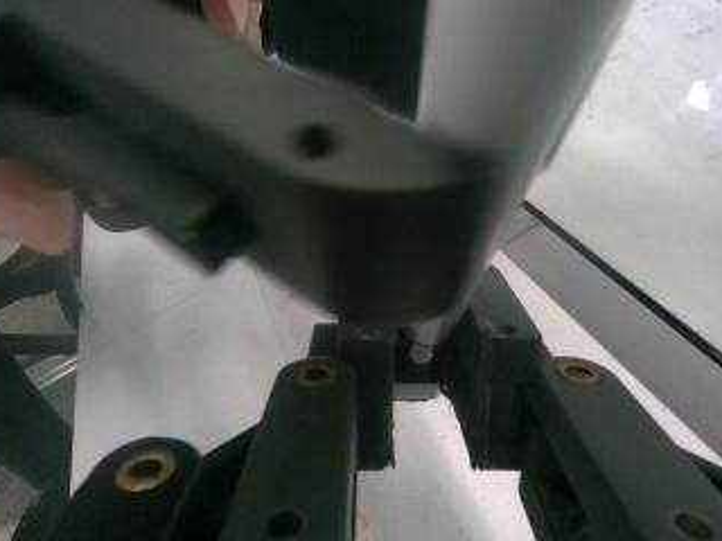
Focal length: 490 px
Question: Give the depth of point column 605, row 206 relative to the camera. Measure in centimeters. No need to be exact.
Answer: ~16 cm

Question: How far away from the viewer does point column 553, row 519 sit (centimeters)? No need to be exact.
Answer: ~7 cm

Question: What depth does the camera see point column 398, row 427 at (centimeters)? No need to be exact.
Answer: ~18 cm

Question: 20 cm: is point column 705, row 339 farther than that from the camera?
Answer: no

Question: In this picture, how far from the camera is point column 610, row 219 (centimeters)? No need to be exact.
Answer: ~16 cm

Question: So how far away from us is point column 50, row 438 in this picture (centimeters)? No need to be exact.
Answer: ~49 cm

